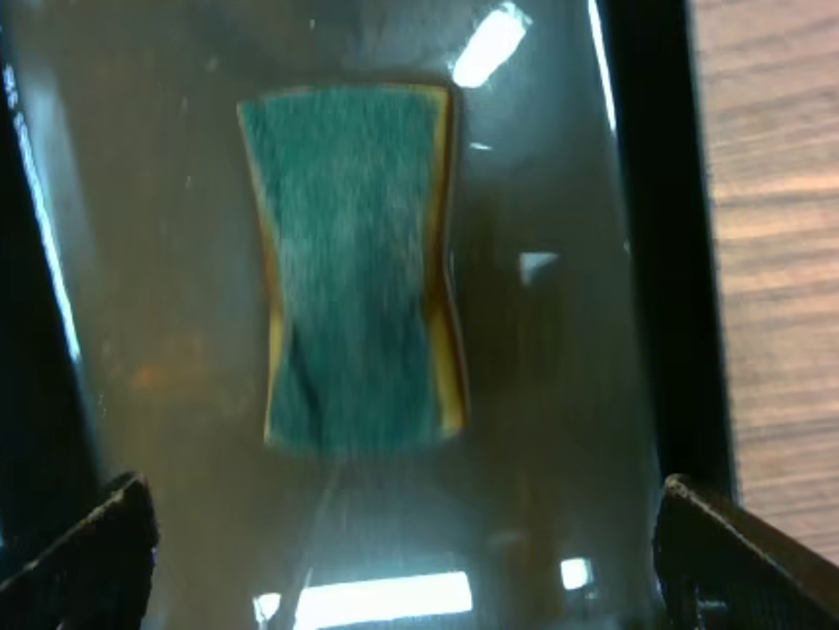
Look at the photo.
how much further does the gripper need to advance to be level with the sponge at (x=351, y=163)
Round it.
Approximately 8 cm

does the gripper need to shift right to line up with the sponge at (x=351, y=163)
No

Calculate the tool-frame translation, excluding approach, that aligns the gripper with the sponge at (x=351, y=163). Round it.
1 cm to the left / 3 cm up

